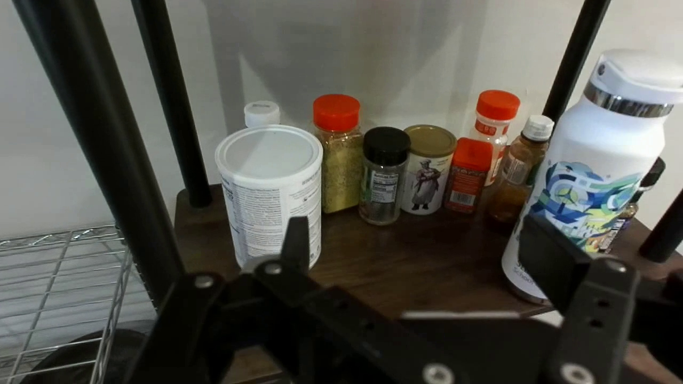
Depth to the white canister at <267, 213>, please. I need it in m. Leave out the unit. 0.366
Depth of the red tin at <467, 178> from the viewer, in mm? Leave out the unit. 501
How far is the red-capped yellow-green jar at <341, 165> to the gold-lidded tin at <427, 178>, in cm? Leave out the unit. 10.9
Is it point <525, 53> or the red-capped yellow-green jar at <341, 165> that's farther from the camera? point <525, 53>
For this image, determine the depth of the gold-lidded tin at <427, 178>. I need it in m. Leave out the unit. 0.487
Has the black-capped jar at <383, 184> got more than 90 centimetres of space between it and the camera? No.
